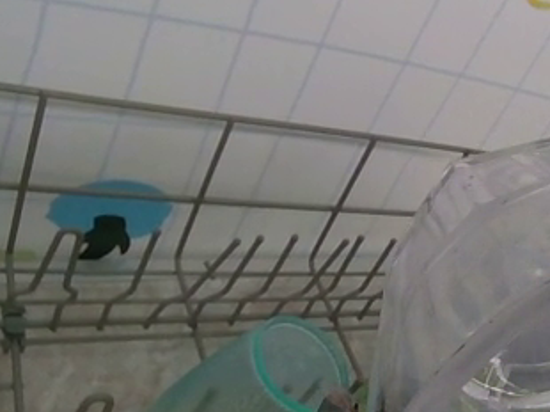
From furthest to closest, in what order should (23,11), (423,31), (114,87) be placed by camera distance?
(423,31) → (114,87) → (23,11)

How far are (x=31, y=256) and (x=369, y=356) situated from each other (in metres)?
0.268

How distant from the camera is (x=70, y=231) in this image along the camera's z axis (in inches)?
21.25

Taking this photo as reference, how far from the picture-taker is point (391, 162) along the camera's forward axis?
0.618 meters

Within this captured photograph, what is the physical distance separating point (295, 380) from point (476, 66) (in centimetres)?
36.1

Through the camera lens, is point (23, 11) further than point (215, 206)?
No

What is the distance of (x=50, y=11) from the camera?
425mm

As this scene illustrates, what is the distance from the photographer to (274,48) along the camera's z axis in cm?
49.5

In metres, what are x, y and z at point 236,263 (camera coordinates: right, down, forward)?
(-0.032, 0.050, 0.624)

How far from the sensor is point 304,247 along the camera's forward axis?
2.136 ft

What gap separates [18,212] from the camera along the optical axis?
0.505 meters

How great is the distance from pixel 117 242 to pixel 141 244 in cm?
1.9

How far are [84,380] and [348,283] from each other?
258 mm

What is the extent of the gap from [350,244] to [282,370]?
0.355 metres

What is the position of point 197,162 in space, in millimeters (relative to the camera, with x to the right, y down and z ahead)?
(-57, -33, 541)

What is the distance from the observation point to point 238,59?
0.491m

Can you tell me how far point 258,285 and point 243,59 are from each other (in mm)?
188

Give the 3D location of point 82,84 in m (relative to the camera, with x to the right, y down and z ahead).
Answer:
(-0.122, -0.078, 0.464)

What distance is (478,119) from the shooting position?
62.1 cm

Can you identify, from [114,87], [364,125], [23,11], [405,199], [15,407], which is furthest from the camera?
[405,199]

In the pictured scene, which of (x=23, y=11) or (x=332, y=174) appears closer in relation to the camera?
(x=23, y=11)

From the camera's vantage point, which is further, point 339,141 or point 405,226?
point 405,226

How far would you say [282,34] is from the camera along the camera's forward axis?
0.489 meters
